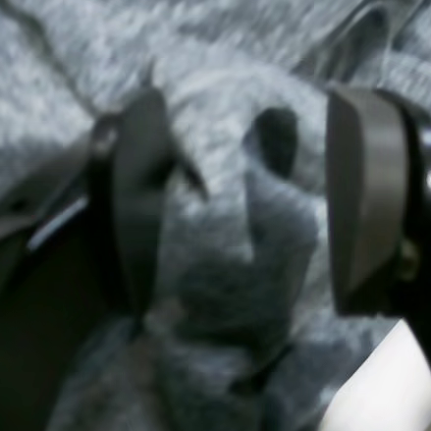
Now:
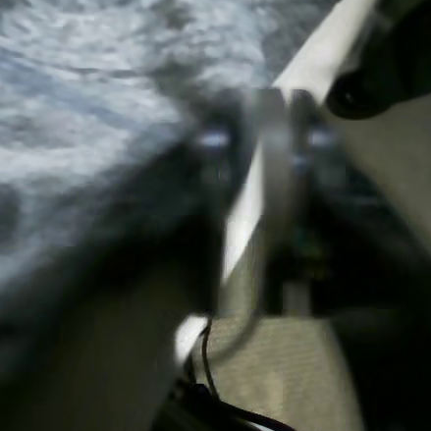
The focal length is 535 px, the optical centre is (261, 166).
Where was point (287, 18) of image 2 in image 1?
out of view
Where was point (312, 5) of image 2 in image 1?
out of view
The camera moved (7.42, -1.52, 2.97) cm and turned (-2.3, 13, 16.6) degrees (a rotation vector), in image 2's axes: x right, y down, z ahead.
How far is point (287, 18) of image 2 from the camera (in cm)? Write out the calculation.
In image 1: out of view, so can't triangulate
Estimated depth ≈ 21.5 cm
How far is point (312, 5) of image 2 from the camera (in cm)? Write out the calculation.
In image 1: out of view, so can't triangulate
Estimated depth ≈ 22.1 cm
